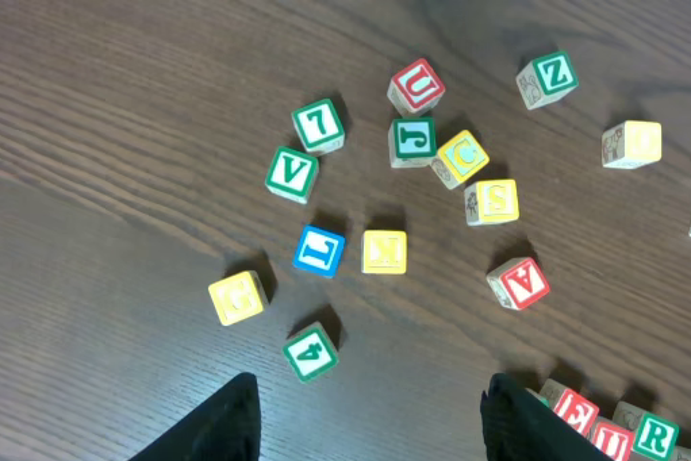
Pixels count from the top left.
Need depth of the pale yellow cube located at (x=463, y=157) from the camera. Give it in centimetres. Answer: I'd say 32.0 centimetres.
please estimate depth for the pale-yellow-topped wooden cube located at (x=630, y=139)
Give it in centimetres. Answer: Around 33.3 centimetres.
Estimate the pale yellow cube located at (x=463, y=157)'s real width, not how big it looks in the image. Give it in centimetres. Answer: 3.7 centimetres wide.
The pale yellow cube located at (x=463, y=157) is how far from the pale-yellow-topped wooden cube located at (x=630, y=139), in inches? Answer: 5.2 inches or so.
